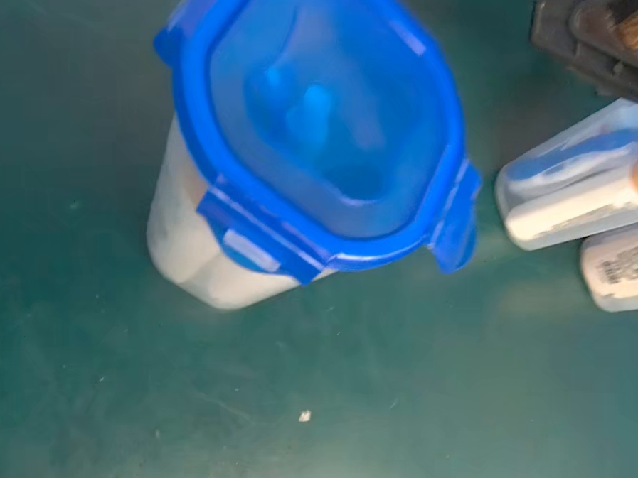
Which is nearer in depth, the surface at <71, 357> or the surface at <346, 18>?
(A) the surface at <346, 18> (B) the surface at <71, 357>
(A) the surface at <346, 18>
Which is nearer in depth, the surface at <557, 401> or the surface at <341, 380>?
(A) the surface at <557, 401> (B) the surface at <341, 380>
(B) the surface at <341, 380>
Which is nearer in depth, the surface at <494, 206> or the surface at <52, 153>?
(A) the surface at <494, 206> (B) the surface at <52, 153>
(B) the surface at <52, 153>
Would you say the surface at <447, 356> sits under 40 centimetres away from the camera?
(A) No (B) Yes
(B) Yes
Please determine how far apart the surface at <447, 356> and the surface at <71, 357> are.
(A) 71.6 centimetres (B) 47.6 centimetres (C) 21.0 centimetres (D) 31.6 centimetres
(C) 21.0 centimetres
